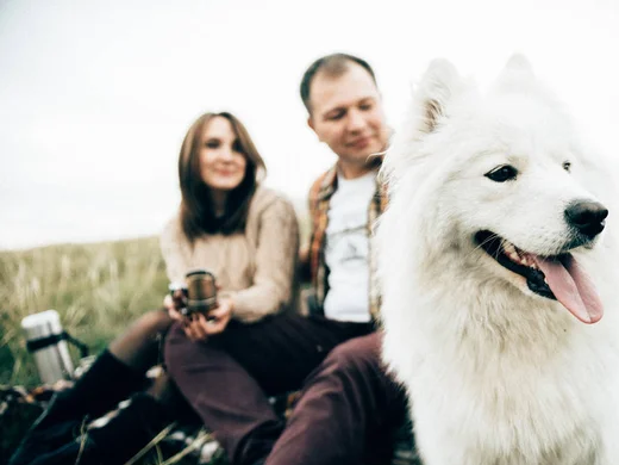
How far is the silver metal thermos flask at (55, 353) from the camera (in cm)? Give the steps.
Edge pixels: (36, 313), (56, 382)
True size: about 18.2 cm
Size in the image = sqrt((56 - 36)^2 + (382 - 313)^2) = 72 px
Focal length: about 560 px
Depth = focal length * true size / size in the image = 560 * 18.2 / 72 = 141.6 cm
